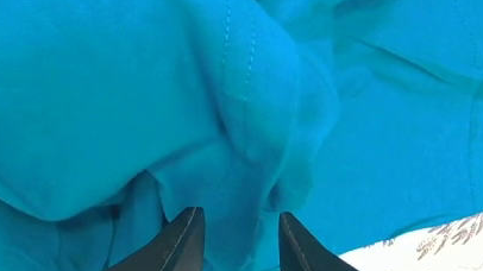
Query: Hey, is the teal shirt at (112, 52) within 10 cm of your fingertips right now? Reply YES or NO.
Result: YES
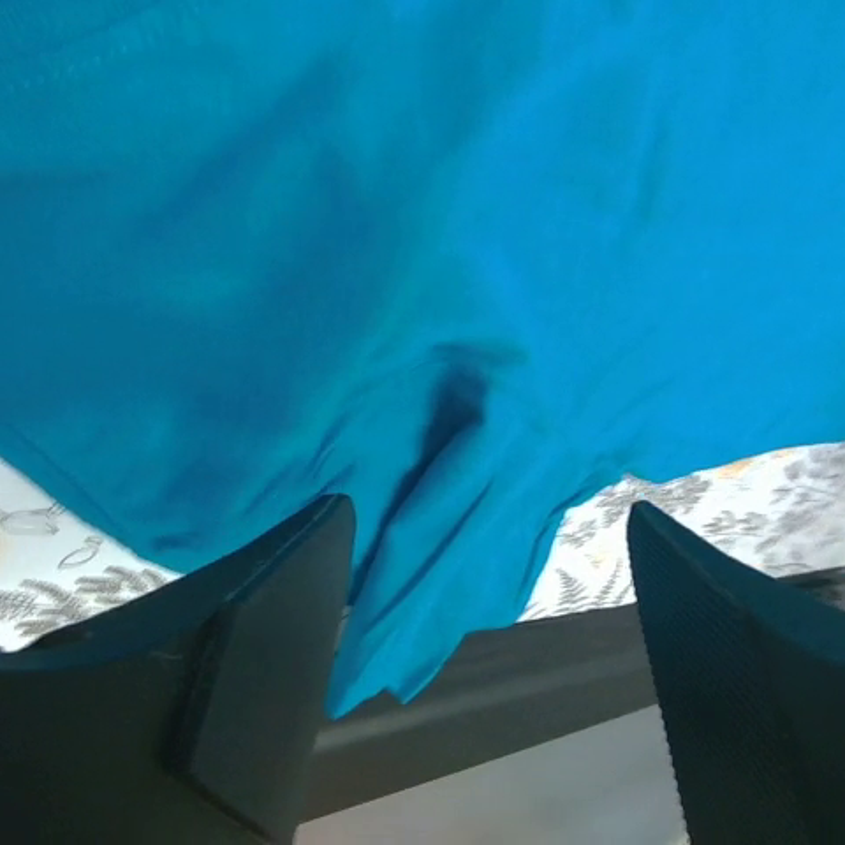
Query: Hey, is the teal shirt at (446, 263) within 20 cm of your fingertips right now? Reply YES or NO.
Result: YES
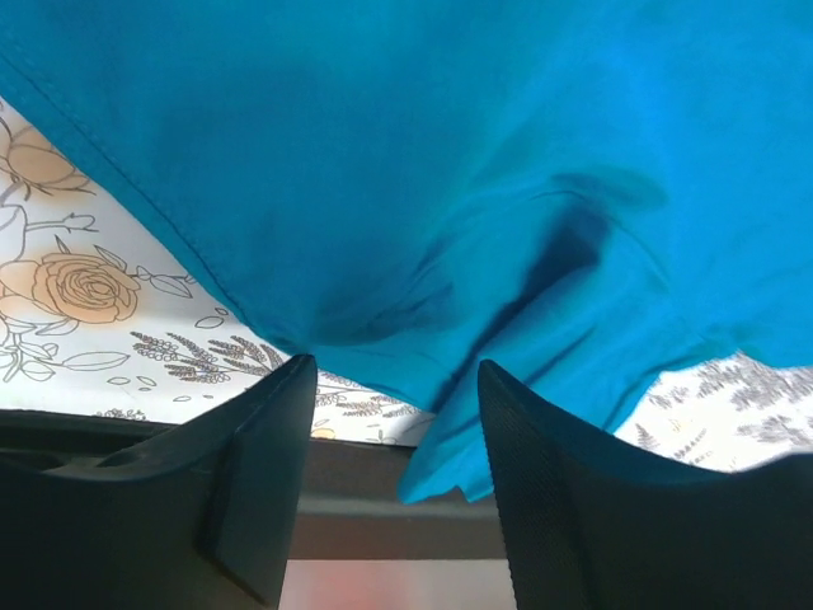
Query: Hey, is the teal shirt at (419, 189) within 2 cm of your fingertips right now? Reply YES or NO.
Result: NO
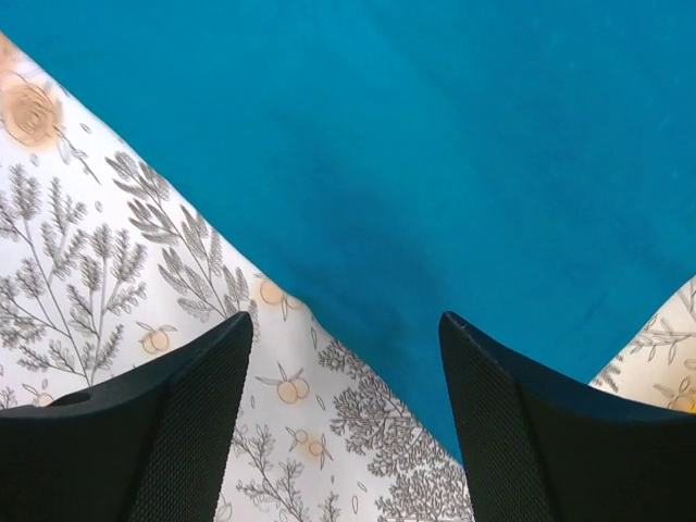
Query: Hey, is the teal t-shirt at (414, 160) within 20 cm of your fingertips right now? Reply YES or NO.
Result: YES
